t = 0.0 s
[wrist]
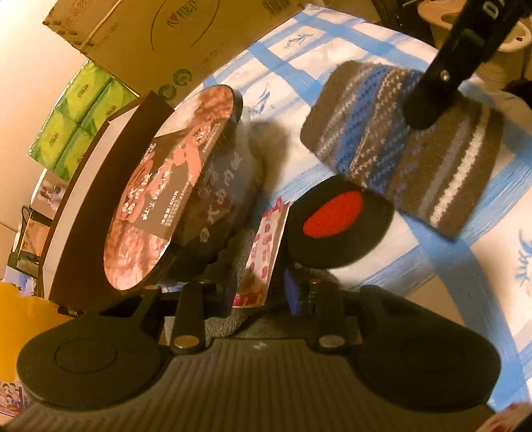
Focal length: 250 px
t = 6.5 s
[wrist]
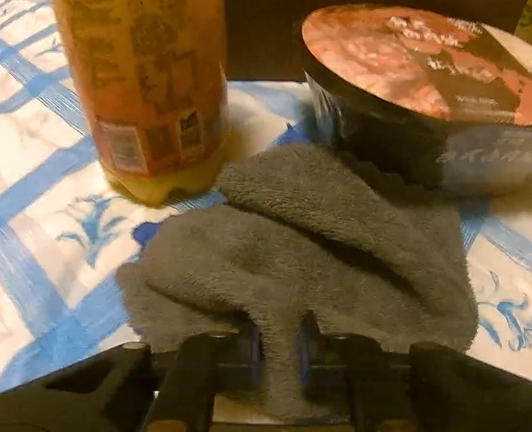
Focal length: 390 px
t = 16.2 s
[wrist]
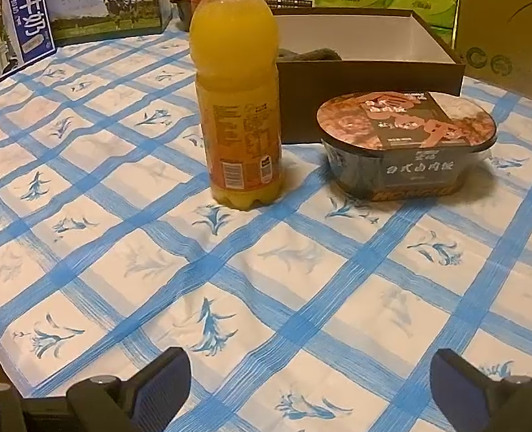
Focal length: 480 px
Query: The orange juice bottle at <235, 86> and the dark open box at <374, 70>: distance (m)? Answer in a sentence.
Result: The dark open box at <374, 70> lies at a distance from the orange juice bottle at <235, 86> of about 0.206 m.
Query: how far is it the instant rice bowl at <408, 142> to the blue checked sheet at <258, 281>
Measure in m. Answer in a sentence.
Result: The blue checked sheet at <258, 281> lies at a distance from the instant rice bowl at <408, 142> of about 0.207 m.
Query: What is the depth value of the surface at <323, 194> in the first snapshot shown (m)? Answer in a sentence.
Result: The surface at <323, 194> in the first snapshot shown appears at a camera distance of 0.189 m.
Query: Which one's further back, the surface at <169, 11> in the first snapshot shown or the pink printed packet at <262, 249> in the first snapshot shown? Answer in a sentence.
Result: Between the surface at <169, 11> in the first snapshot shown and the pink printed packet at <262, 249> in the first snapshot shown, the more distant from the lens is the surface at <169, 11> in the first snapshot shown.
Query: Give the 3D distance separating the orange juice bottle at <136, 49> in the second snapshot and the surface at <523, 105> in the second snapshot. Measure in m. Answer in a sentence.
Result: Taking depth into account, the orange juice bottle at <136, 49> in the second snapshot and the surface at <523, 105> in the second snapshot are 0.195 m apart.
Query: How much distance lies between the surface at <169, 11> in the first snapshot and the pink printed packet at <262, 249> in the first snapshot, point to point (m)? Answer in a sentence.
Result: The vector from the surface at <169, 11> in the first snapshot to the pink printed packet at <262, 249> in the first snapshot has a length of 0.472 m.
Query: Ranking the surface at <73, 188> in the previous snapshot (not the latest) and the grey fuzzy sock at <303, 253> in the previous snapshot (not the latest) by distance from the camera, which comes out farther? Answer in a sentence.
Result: Of the surface at <73, 188> in the previous snapshot (not the latest) and the grey fuzzy sock at <303, 253> in the previous snapshot (not the latest), the more remote from the camera is the surface at <73, 188> in the previous snapshot (not the latest).
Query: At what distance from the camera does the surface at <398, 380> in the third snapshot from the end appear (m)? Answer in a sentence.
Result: The estimated depth of the surface at <398, 380> in the third snapshot from the end from the camera is 0.040 m.
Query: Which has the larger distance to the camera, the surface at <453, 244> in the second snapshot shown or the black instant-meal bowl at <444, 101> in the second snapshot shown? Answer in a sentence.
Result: As for the surface at <453, 244> in the second snapshot shown and the black instant-meal bowl at <444, 101> in the second snapshot shown, the farther away is the surface at <453, 244> in the second snapshot shown.
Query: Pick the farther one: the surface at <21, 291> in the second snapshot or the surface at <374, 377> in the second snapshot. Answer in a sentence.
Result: In terms of distance to the camera, between the surface at <21, 291> in the second snapshot and the surface at <374, 377> in the second snapshot the larger belongs to the surface at <21, 291> in the second snapshot.
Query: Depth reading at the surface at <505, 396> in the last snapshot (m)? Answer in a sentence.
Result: In camera coordinates, the surface at <505, 396> in the last snapshot has a depth of 0.089 m.
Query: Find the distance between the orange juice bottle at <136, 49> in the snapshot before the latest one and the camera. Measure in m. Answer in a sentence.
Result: The distance between the lens and the orange juice bottle at <136, 49> in the snapshot before the latest one is 0.149 m.
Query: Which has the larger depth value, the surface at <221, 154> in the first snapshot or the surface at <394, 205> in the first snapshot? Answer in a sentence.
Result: In terms of distance to the camera, between the surface at <221, 154> in the first snapshot and the surface at <394, 205> in the first snapshot the larger belongs to the surface at <221, 154> in the first snapshot.
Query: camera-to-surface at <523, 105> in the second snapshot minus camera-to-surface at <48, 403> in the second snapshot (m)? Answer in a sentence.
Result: Compared with the surface at <48, 403> in the second snapshot, the surface at <523, 105> in the second snapshot is farther from the lens by 0.110 m.
